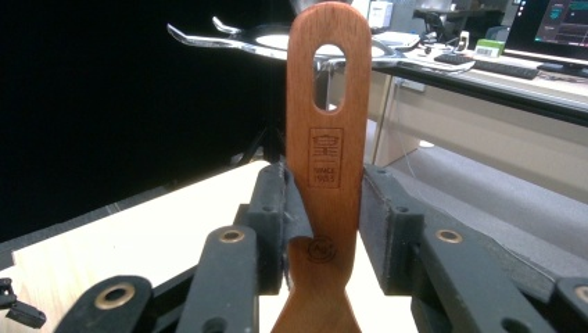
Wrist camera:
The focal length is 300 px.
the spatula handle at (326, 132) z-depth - 9.4 cm
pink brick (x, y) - not visible
